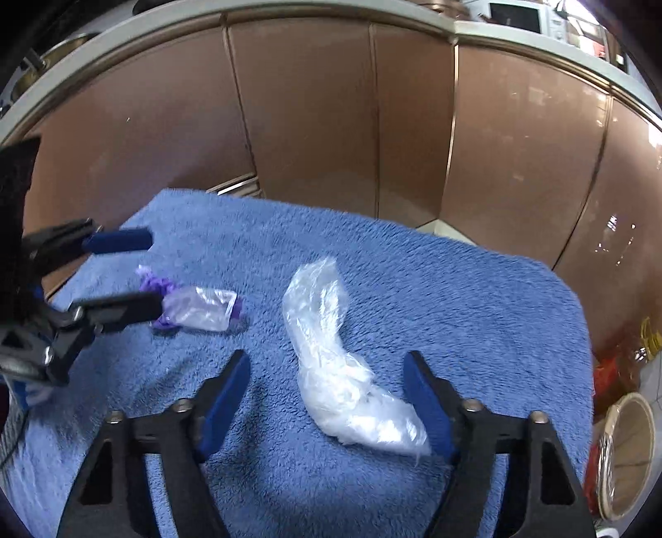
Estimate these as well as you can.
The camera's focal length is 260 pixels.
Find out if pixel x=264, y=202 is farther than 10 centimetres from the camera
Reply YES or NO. YES
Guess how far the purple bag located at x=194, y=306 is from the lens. ~14.7 centimetres
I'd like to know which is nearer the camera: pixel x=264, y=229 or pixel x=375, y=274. Pixel x=375, y=274
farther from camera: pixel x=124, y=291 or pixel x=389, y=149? Pixel x=389, y=149
